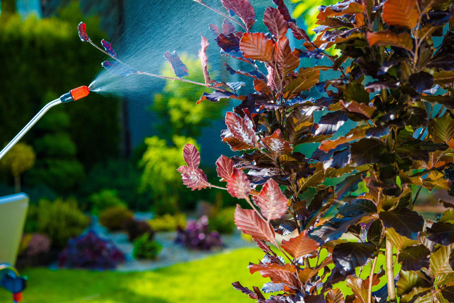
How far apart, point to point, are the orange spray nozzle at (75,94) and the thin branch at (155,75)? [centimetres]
approximately 17.2 centimetres
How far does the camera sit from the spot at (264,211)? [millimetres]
approximately 924 millimetres
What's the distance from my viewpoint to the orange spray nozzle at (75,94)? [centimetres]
approximately 103.3 centimetres
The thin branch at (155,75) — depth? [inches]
approximately 39.0 inches
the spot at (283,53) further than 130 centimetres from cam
no
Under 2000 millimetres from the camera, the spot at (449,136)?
yes
